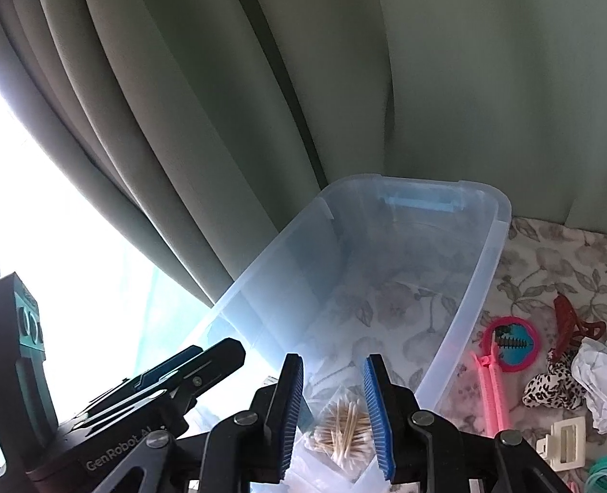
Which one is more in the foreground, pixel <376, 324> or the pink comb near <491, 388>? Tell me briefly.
The pink comb near <491, 388>.
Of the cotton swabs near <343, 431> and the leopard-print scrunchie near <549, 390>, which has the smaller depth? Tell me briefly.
The leopard-print scrunchie is closer to the camera.
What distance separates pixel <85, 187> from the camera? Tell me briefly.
10.5 in.
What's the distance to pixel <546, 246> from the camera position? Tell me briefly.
That's 12.6 in.
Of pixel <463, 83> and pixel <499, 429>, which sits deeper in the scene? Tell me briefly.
It's pixel <463, 83>.
